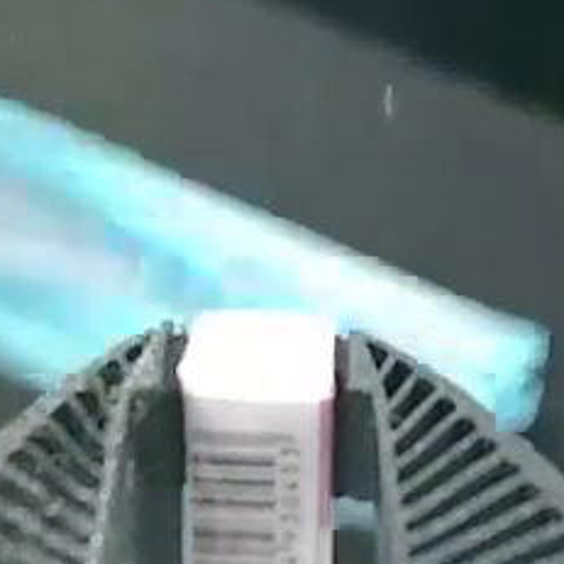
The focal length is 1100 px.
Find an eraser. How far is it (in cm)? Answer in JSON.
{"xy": [252, 501], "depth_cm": 12.6}
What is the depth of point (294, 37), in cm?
51.5
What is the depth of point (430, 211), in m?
0.406
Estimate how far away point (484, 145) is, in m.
0.450
